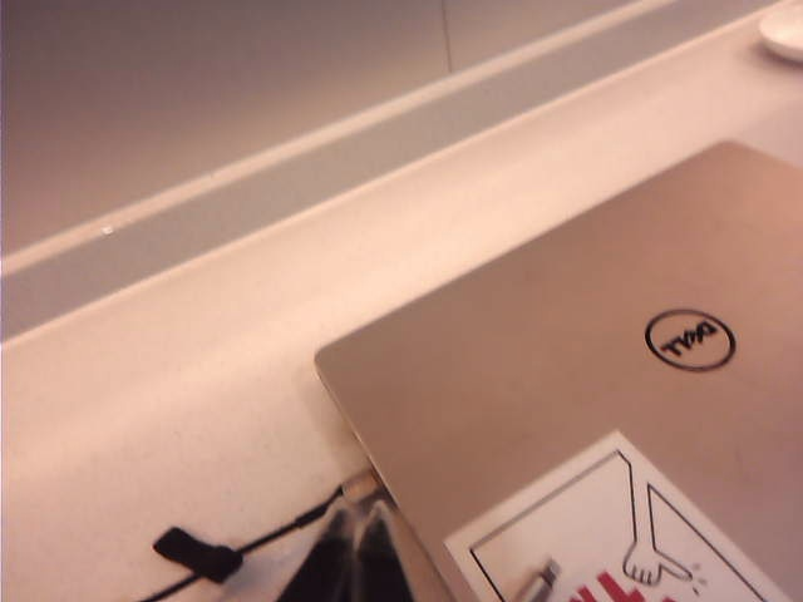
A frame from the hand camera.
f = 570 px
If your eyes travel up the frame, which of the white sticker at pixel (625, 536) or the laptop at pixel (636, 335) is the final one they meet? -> the laptop
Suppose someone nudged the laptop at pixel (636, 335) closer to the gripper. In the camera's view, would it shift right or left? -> left
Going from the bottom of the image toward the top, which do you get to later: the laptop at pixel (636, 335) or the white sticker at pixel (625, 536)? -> the laptop
